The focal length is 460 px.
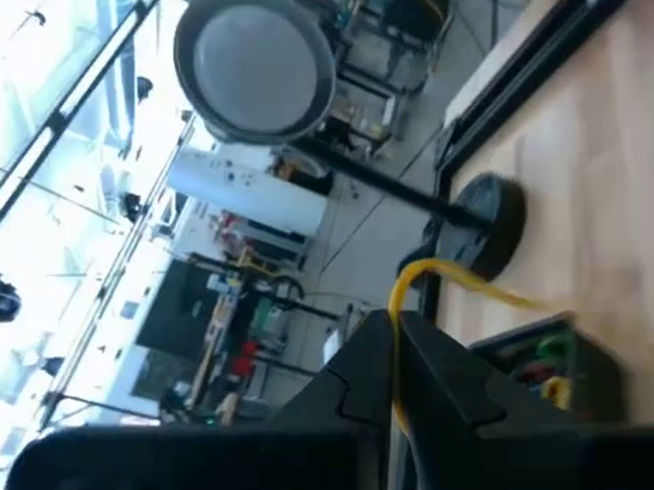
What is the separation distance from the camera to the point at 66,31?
12.167ft

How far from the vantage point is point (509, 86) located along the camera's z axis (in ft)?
1.722

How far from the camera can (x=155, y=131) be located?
15.895 ft

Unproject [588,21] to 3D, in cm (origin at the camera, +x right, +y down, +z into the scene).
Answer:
(24.8, -21.2, 41.9)

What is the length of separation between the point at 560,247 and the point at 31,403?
4.754m

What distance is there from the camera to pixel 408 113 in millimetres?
4185

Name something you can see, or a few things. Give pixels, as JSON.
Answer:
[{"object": "thin yellow rubber band", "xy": [430, 266]}]

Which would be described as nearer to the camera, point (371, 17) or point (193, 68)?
point (193, 68)

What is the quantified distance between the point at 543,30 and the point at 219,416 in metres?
2.936

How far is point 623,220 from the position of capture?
311 millimetres

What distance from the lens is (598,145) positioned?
1.198 feet

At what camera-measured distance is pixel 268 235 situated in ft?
17.459

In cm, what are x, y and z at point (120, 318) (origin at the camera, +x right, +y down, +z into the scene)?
(-196.9, 71.0, 446.3)

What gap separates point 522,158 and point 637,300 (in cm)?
23.5

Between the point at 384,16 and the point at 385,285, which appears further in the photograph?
the point at 384,16

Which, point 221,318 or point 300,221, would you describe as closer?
point 221,318

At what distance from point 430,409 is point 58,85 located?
4401mm

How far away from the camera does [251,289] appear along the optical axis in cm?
341.0
